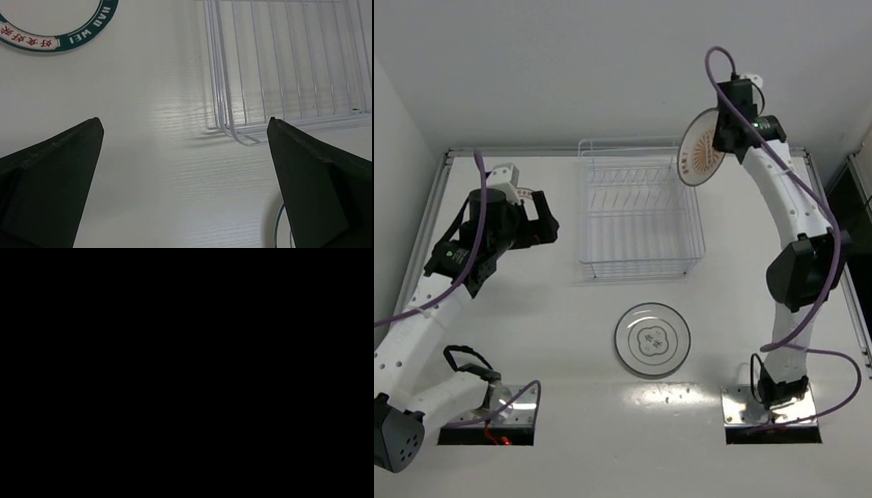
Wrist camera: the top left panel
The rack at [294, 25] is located 364 mm from the end effector's fingertips.
